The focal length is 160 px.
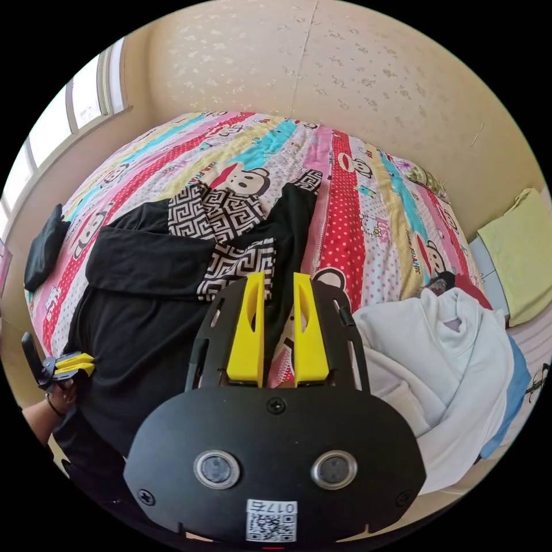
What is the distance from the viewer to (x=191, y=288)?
254 millimetres

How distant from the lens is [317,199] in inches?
15.76

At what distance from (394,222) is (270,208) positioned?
15.64 inches

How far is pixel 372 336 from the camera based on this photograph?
200mm

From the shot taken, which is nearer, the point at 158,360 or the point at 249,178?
the point at 158,360

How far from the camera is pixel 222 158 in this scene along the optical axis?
43.4cm

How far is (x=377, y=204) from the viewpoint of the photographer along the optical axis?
1.460 feet

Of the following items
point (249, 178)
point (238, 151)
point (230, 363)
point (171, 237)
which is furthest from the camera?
point (238, 151)

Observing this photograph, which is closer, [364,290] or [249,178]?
[364,290]

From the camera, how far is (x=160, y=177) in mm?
368

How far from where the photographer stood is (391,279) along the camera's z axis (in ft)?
1.041

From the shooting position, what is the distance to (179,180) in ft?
1.195

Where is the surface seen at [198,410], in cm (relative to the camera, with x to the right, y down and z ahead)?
(-2.7, 4.3, 4.1)

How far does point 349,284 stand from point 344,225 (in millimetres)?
157

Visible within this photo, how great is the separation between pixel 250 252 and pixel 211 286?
0.090 m

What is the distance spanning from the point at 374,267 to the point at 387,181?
1.905 ft

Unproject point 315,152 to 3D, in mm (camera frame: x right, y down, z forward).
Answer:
(177, -590, 584)

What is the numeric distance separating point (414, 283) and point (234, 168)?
0.605m

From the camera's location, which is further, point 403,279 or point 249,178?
point 249,178

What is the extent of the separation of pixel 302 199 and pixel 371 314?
294 mm

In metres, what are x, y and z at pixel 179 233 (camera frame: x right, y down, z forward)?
(-0.202, -0.101, 0.291)

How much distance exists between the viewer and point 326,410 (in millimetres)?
42

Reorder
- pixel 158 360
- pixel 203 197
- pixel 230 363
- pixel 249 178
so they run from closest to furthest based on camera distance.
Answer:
pixel 230 363 < pixel 158 360 < pixel 203 197 < pixel 249 178
